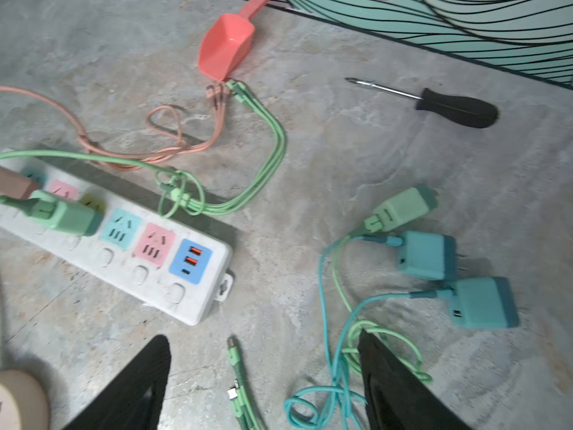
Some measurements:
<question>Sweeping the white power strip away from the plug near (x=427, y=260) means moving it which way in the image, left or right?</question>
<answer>Left</answer>
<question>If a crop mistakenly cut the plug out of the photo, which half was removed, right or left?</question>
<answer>Right</answer>
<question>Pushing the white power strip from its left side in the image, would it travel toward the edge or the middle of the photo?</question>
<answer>The middle</answer>
